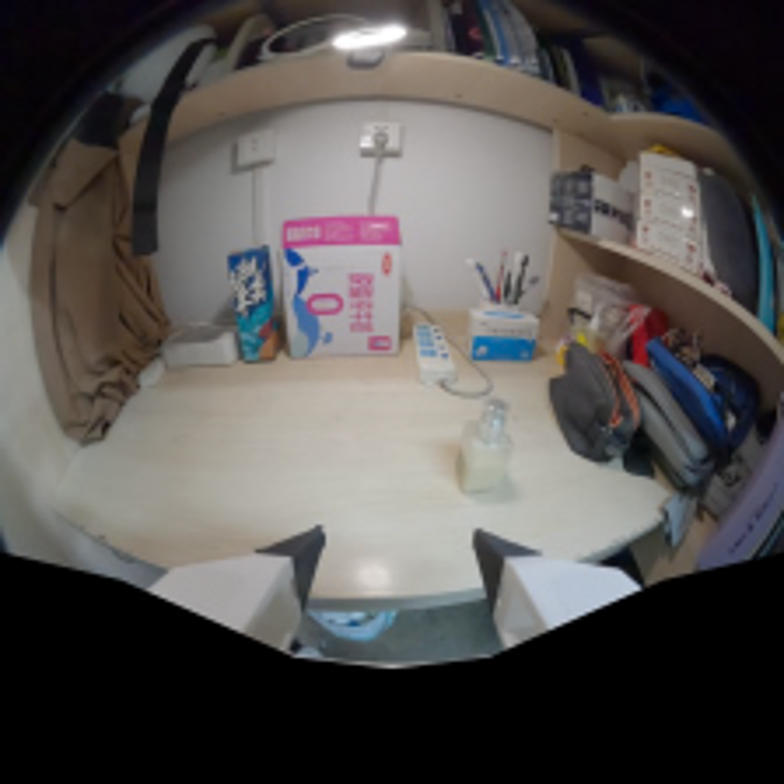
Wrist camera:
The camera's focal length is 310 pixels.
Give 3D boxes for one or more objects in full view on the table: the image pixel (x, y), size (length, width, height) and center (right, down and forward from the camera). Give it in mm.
- clear pump bottle: [484, 449]; [55, 37, 108]; [101, 67, 317] mm

